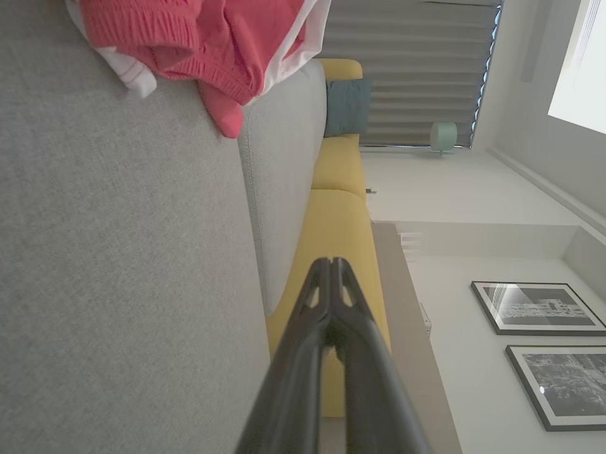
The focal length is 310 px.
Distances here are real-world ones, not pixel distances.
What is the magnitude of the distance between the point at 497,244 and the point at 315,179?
1392 millimetres

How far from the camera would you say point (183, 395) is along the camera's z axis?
0.823 feet

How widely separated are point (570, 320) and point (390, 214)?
4.008ft

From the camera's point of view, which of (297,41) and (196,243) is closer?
(196,243)

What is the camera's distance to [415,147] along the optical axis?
369.5 centimetres

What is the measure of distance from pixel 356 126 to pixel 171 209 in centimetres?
278.5

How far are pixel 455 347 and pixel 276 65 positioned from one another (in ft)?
5.283

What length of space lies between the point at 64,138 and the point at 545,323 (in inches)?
80.81

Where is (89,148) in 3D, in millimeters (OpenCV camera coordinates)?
(-109, -40, 165)

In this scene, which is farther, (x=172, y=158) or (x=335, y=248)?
(x=335, y=248)

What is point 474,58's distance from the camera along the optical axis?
324.2cm

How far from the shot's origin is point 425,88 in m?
3.439

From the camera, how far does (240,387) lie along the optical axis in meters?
0.383

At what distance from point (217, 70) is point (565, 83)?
10.990 feet

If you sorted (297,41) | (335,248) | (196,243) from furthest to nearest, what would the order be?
(335,248) → (297,41) → (196,243)

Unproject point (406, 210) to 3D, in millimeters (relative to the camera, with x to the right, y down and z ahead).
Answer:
(759, -124, 2226)

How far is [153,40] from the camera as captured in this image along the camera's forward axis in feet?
0.464

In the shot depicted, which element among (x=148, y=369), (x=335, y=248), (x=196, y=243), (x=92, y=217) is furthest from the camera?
(x=335, y=248)

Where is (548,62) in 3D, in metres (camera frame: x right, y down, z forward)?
(2.297, -1.552, 2.690)

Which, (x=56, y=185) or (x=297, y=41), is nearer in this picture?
(x=56, y=185)

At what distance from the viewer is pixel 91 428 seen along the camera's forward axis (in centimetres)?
16.5

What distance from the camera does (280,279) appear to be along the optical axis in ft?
2.718

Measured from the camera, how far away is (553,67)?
2636 millimetres
